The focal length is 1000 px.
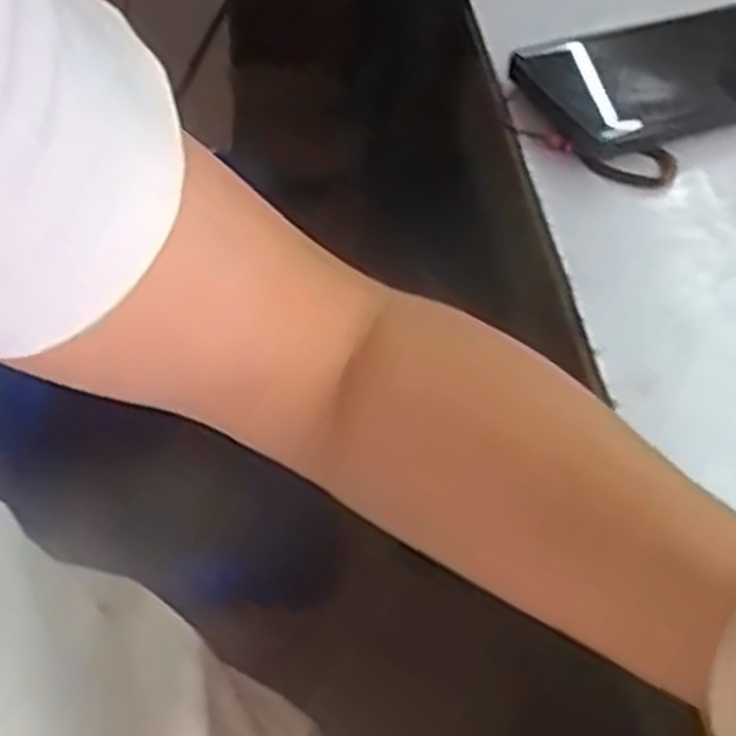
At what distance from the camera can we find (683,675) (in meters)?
0.249

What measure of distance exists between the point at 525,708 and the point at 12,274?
874 millimetres

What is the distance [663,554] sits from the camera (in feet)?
0.791

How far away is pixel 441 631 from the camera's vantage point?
1.053 meters

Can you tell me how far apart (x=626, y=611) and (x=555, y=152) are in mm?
250

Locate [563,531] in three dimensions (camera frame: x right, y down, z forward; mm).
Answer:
(51, 43, 264)

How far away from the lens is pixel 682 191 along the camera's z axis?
17.31 inches

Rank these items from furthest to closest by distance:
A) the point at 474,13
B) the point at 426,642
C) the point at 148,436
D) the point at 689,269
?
1. the point at 426,642
2. the point at 148,436
3. the point at 474,13
4. the point at 689,269

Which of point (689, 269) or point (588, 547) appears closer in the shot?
point (588, 547)

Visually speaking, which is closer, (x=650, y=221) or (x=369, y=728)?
(x=650, y=221)

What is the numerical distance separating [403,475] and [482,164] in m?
0.274

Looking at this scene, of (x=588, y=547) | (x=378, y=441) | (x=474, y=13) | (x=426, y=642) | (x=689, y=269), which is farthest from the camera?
(x=426, y=642)

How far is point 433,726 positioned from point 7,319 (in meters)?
0.893

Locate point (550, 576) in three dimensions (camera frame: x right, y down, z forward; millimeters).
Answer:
(50, 57, 273)

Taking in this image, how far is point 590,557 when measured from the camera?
10.22 inches

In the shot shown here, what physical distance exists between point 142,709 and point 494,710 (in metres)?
0.649

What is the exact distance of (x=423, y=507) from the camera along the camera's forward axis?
0.303m

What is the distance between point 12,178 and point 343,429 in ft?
0.416

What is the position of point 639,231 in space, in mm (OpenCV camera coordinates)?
(118, -59, 431)

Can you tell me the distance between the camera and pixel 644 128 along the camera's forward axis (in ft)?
1.503

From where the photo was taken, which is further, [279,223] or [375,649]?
[375,649]

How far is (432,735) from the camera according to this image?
1048 millimetres

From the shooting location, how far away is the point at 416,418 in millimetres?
299
